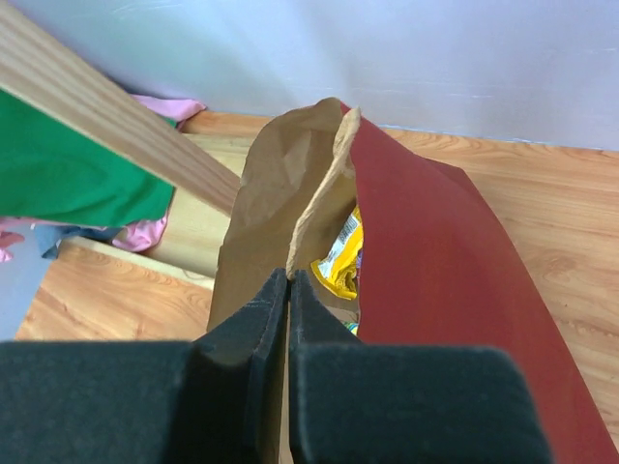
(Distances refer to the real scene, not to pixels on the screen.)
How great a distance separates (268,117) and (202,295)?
319mm

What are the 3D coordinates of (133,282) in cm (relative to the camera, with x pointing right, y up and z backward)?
(-30.5, -9.4, -66.1)

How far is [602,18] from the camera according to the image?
0.28m

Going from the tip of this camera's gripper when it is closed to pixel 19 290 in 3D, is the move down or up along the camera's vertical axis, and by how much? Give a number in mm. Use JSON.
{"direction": "down", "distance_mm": 107}

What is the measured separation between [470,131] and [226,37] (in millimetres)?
333

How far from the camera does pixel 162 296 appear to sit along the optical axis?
2.045 feet

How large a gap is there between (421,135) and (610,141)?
20.9 cm

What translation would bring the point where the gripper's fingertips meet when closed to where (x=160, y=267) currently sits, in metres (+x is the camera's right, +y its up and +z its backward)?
(-0.217, -0.038, -0.424)

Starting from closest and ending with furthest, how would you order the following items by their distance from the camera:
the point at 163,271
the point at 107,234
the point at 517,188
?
the point at 517,188 < the point at 163,271 < the point at 107,234

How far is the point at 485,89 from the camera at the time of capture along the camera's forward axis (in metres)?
0.40

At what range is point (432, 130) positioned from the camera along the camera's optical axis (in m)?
0.51

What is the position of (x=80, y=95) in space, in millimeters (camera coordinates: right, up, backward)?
(-172, 102, -283)

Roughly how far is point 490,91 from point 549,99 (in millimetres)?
56

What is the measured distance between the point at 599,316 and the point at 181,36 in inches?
23.49

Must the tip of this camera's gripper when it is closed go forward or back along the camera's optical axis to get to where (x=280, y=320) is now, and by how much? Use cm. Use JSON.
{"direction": "back", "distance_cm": 5.5}

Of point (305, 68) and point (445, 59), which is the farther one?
point (305, 68)

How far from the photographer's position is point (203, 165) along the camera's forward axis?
1.325ft

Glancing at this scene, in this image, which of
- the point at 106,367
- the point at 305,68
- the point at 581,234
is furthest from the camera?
the point at 305,68

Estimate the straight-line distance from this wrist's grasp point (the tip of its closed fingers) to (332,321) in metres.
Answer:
0.06

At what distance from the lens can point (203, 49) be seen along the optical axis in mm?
522

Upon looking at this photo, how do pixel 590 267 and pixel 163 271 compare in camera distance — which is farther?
pixel 163 271

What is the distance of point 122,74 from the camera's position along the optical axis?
0.71 metres

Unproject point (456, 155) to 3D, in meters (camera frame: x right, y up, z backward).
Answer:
(0.195, 0.097, -0.487)

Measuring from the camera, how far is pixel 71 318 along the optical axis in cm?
70.2

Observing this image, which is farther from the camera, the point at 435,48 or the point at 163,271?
the point at 163,271

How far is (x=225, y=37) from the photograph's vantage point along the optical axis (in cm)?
47.3

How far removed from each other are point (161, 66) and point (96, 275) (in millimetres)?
402
